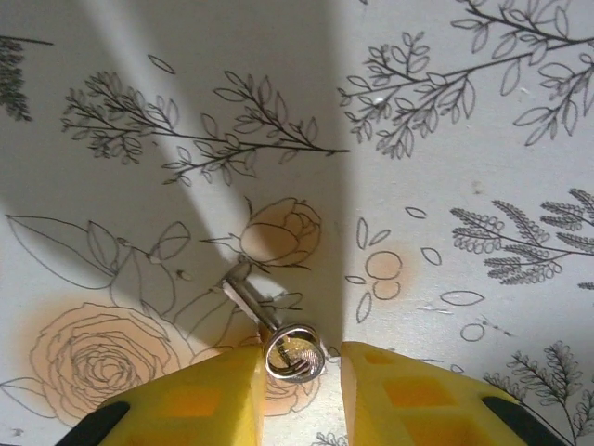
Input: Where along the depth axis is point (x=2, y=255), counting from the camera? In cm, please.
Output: ~8.2 cm
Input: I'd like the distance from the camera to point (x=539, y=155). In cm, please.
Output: ~8.3 cm
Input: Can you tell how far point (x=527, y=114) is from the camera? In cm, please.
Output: ~8.0 cm
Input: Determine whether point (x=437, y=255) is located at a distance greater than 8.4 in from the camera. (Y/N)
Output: N
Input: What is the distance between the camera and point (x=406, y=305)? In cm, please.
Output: ~9.2 cm
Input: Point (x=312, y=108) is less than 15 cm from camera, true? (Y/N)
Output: Y
